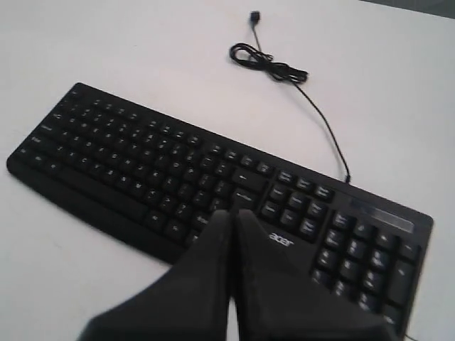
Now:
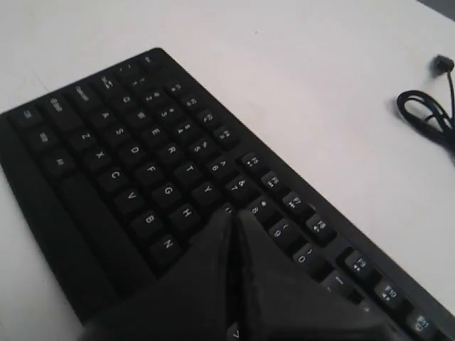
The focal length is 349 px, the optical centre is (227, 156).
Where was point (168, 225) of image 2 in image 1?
[119, 170]
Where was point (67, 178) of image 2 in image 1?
[59, 172]
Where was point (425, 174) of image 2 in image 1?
[253, 90]
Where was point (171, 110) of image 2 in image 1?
[99, 115]
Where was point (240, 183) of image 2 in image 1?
[149, 136]
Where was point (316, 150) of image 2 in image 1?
[191, 102]
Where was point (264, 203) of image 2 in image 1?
[163, 140]
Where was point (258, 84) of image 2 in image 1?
[147, 78]
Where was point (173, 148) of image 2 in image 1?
[108, 134]
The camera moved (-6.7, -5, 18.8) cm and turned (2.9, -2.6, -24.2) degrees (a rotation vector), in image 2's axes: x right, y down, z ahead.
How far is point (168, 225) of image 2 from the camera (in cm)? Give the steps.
Match in image 1: (119, 170)
Lens distortion: small
With the camera's turn undone = (119, 170) rotated by (-2.9, 2.6, 24.2) degrees = (136, 145)
Parallax in y = 145 - 225 = -80 px
Pixels from centre = 145 - 156 = -11 px
Depth = (focal length * move down - pixels from centre * move ahead) / parallax = (349 * (-5) - (-11) * 18.8) / (-80) = (-1745 - (-206.8)) / (-80) = -1538.2 / (-80) = 19.2 cm
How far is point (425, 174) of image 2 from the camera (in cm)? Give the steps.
Match in image 1: (253, 90)
Lens distortion: small
With the camera's turn undone = (253, 90) rotated by (-2.9, 2.6, 24.2) degrees = (289, 127)
Parallax in x = 289 - 425 = -136 px
Pixels from centre = 289 - 227 = 62 px
Depth = (focal length * move right - pixels from centre * move ahead) / parallax = (349 * (-6.7) - 62 * 18.8) / (-136) = (-2338.3 - 1165.6) / (-136) = -3503.9 / (-136) = 25.8 cm
